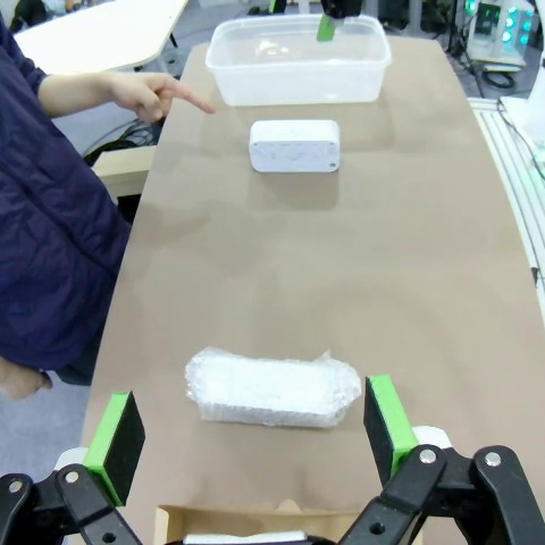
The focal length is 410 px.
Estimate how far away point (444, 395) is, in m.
0.433
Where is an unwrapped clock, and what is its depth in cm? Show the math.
Location: (295, 147)
Endpoints: (249, 145), (340, 145)
Size in pixels = 340 - 249 = 91 px
Actual size ~ 13.4 cm
Distance = focal length * actual size / size in pixels = 410 * 13.4 / 91 = 60.4 cm
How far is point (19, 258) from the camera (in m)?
0.500
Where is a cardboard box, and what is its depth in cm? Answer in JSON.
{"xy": [172, 525], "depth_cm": 34.5}
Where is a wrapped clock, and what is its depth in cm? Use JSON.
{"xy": [273, 390], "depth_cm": 39.2}
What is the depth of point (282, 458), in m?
0.429
